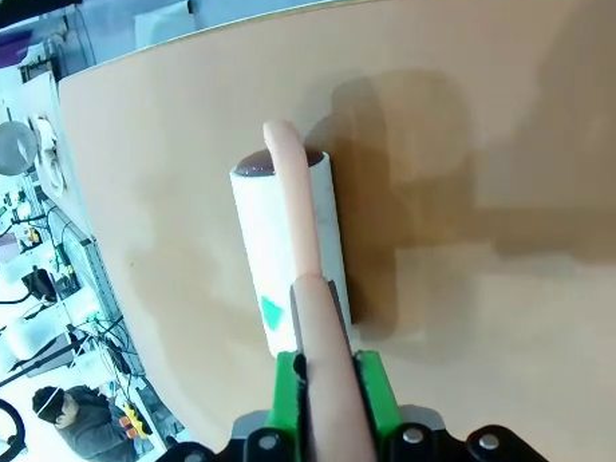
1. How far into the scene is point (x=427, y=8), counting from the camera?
It's about 15.7 cm away.
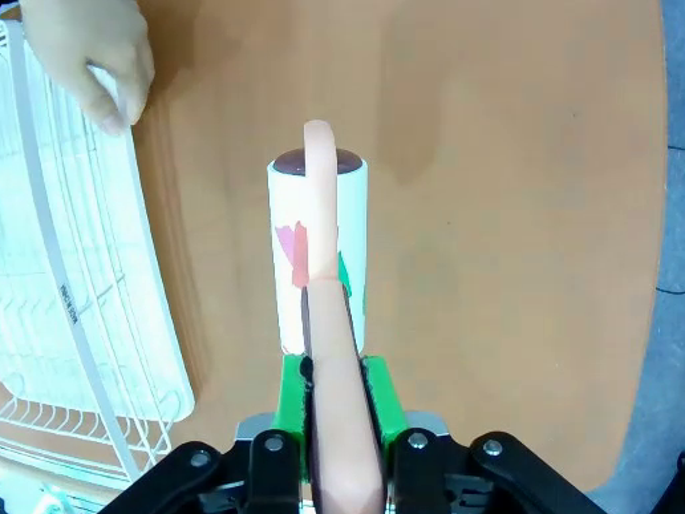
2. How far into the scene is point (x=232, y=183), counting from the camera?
It's about 40.4 cm away.
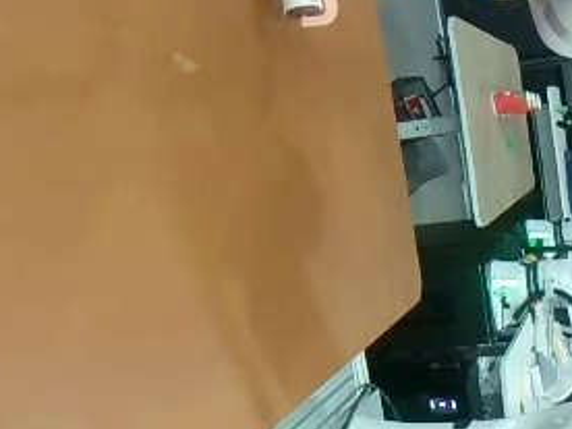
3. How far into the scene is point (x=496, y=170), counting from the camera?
It's about 230.6 cm away.
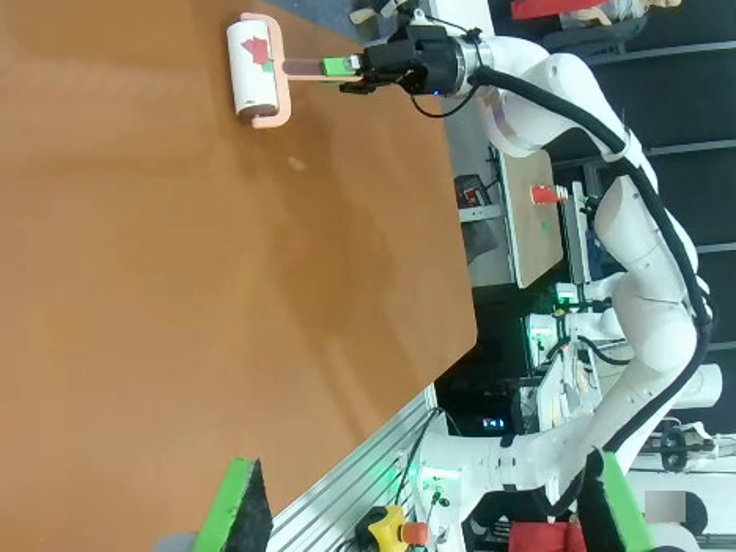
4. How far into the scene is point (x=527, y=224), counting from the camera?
It's about 226.4 cm away.
